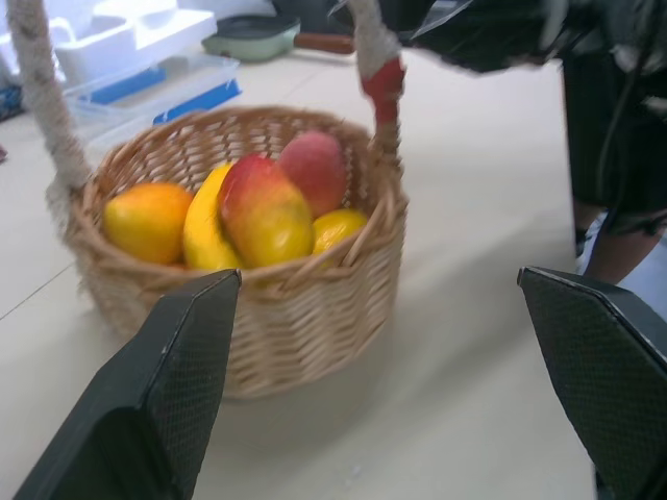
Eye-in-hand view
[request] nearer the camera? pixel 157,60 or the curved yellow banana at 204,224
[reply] curved yellow banana at 204,224
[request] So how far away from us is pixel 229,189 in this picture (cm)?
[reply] 23.4
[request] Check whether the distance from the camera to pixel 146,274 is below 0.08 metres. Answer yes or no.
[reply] No.
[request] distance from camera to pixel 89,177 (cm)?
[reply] 23.6
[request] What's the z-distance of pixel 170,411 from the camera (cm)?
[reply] 6.1
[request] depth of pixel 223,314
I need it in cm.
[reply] 8.7
